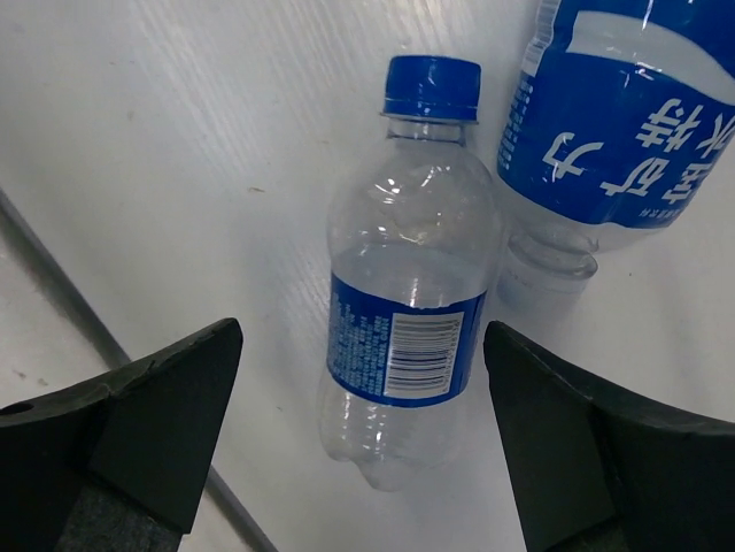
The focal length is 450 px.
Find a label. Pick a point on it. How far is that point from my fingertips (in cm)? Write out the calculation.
Where the fingertips would meet: pixel (359, 330), depth ~ 14.9 cm
Label: pixel (396, 353), depth ~ 14.9 cm
Ahead = object depth - fingertip depth = 14.9 - 14.9 = 0.0 cm
Right of the fingertips ~ 1.2 cm
Down from the fingertips ~ 0.7 cm
Distance = sqrt(ahead**2 + right**2 + down**2) = sqrt(0.0**2 + 1.2**2 + 0.7**2) = 1.4 cm
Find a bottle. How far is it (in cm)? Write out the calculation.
Pixel: (415, 229)
Edge pixels: (399, 486), (427, 56)
Size in the image = sqrt((427 - 399)**2 + (486 - 56)**2) = 431 px
Real size ~ 15.4 cm
Depth = focal length * real size / size in the image = 450 * 15.4 / 431 = 16.1 cm
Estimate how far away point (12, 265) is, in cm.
21.0
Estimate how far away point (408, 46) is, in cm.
16.4
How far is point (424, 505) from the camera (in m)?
0.26
